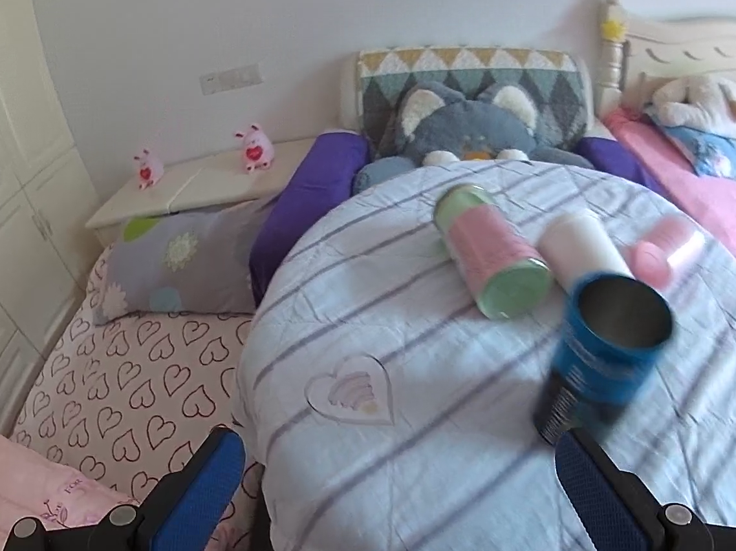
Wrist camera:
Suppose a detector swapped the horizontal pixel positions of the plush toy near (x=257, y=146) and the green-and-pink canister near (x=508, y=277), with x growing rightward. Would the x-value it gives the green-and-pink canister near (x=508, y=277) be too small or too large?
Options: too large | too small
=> too small
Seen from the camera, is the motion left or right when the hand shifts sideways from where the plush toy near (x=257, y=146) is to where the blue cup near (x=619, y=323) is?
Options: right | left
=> right
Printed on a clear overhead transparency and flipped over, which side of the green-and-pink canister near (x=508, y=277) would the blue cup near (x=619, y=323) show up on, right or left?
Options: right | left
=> left
